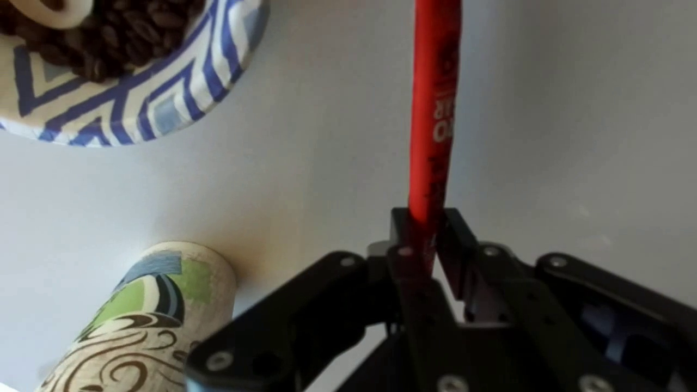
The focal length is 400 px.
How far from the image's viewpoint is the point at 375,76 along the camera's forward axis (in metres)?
0.18

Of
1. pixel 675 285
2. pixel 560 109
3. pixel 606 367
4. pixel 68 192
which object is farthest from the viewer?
pixel 675 285

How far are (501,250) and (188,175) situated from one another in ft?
0.51

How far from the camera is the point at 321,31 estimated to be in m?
0.17

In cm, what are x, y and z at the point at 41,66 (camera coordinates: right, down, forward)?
(-11.9, -5.0, 15.4)

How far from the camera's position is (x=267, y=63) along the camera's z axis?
17.3cm

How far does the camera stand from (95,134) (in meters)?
0.15

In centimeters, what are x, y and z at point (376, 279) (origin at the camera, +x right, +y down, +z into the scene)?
(0.8, 2.5, 12.1)

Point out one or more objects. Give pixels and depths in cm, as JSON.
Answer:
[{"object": "red packet", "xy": [435, 108], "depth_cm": 12.5}, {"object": "printed cup", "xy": [147, 332], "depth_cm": 17.2}, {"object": "pale counter", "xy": [327, 141], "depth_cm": 19.5}]

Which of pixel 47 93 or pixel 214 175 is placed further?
pixel 214 175

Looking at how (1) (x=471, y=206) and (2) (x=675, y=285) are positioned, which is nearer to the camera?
(1) (x=471, y=206)

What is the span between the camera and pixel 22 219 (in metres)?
0.22

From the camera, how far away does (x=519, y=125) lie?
0.19m

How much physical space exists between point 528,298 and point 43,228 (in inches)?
9.98

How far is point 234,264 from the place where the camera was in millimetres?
240

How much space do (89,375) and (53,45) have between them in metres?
0.13

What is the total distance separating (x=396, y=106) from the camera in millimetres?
185

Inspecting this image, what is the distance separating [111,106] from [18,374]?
28.3cm
